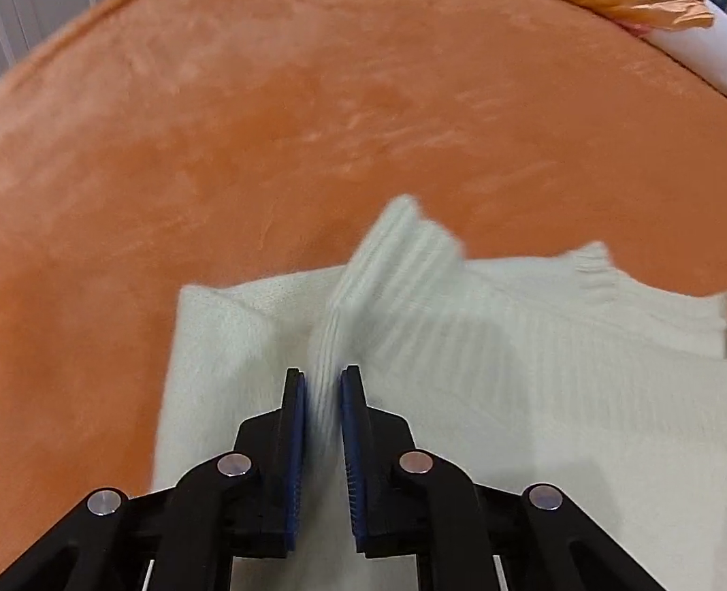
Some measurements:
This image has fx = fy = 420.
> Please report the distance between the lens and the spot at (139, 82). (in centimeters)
26.2 cm.
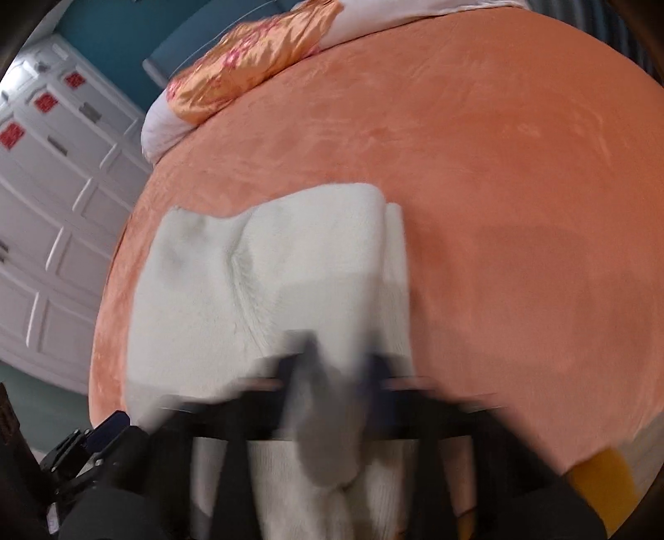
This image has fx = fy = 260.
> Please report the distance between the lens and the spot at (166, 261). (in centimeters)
20.3 cm.
